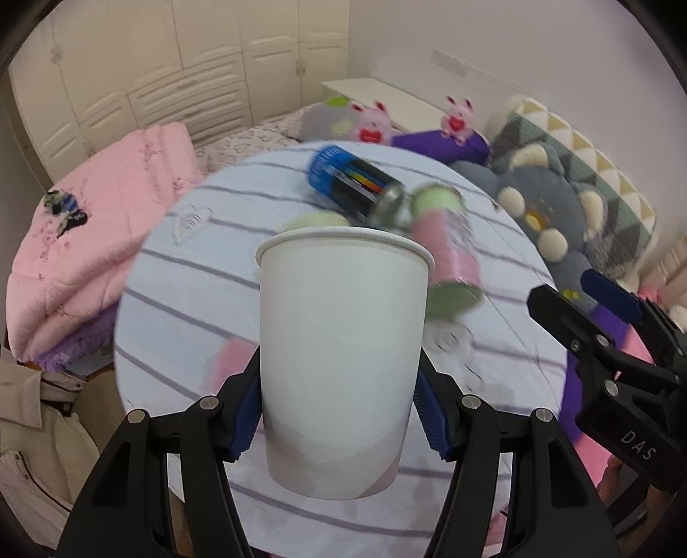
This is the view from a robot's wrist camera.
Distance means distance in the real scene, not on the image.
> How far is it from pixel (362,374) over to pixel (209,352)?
19.6 cm
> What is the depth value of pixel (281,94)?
153.0 cm
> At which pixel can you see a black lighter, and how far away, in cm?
Not in frame
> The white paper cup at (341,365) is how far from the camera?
7.8 cm
